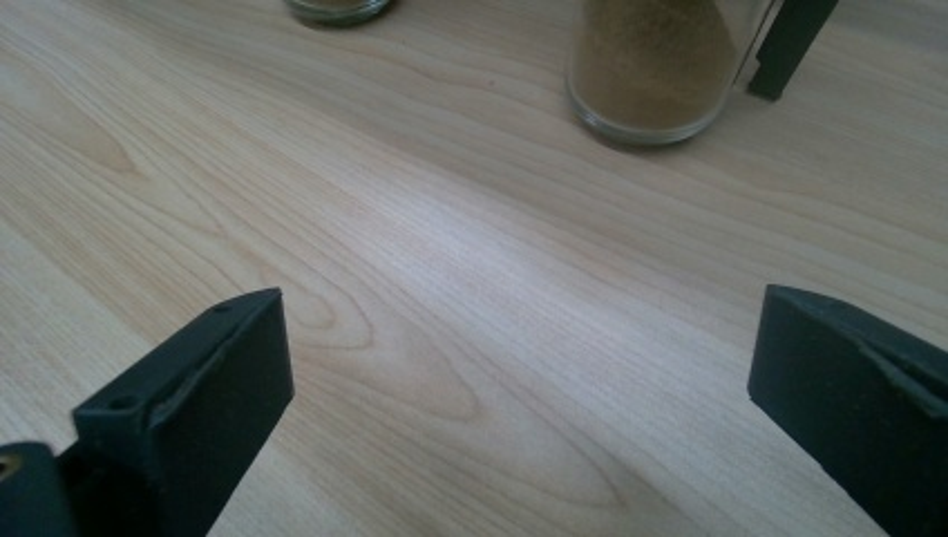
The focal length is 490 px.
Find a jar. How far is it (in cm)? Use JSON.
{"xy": [660, 50], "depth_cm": 18.5}
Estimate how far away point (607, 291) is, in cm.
17.9
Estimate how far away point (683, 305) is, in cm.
17.5
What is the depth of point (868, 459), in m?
0.070
